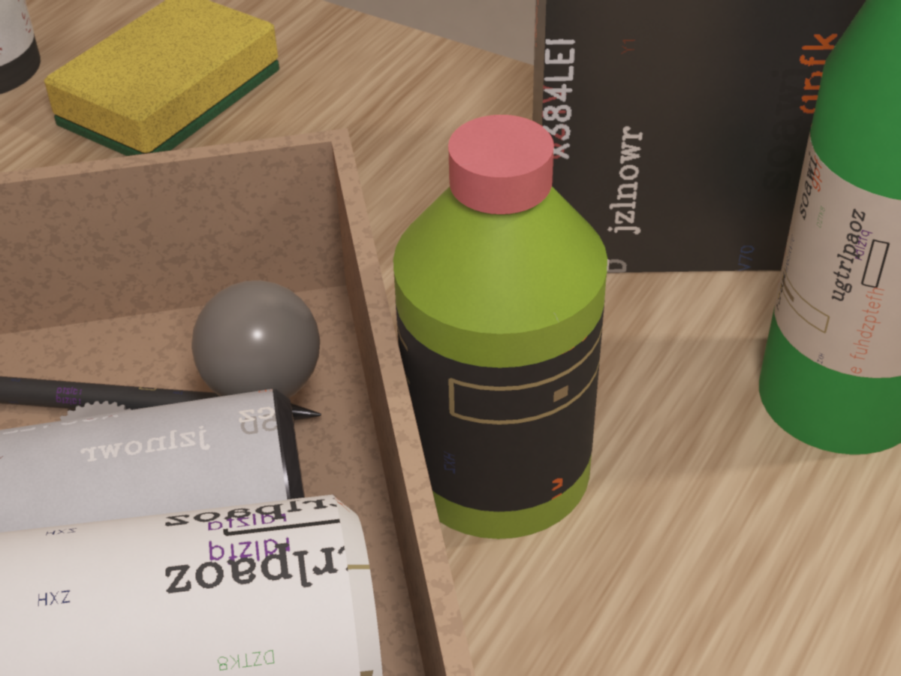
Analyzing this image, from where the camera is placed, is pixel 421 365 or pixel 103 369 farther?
pixel 103 369

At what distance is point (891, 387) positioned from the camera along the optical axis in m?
0.45

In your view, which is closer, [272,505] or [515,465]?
[272,505]

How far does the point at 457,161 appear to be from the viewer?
0.37 m

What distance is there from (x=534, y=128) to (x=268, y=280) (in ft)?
0.60

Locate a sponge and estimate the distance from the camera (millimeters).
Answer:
(163, 76), 610 millimeters

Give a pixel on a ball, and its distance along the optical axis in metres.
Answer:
(255, 340), 0.423 metres

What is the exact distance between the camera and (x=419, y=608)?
389mm

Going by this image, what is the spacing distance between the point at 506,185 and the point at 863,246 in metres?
0.12

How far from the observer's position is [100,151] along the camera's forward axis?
2.016ft

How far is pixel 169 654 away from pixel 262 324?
0.442ft

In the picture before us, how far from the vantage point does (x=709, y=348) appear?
51.3 centimetres

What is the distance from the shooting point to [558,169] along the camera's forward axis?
19.99 inches

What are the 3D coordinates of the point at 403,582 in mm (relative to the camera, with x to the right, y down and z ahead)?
(-15, 81, 434)

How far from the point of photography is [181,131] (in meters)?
0.61

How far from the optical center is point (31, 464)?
387 millimetres

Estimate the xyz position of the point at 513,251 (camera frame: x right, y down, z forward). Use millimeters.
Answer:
(18, -25, 378)

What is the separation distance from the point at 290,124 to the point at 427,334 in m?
0.26

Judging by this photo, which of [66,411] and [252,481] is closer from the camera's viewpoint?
[252,481]
